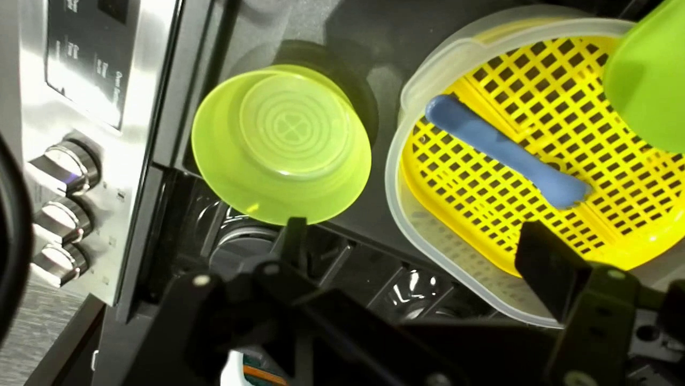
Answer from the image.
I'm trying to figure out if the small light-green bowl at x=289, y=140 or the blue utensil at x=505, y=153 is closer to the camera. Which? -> The blue utensil sits closer.
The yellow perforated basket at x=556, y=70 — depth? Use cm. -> About 24.0 cm.
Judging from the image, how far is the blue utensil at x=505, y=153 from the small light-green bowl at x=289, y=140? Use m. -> Roughly 0.157 m.
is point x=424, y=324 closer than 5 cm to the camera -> No.
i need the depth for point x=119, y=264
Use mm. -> It's about 440 mm away.
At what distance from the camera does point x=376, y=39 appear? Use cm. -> Looks like 25.7 cm.
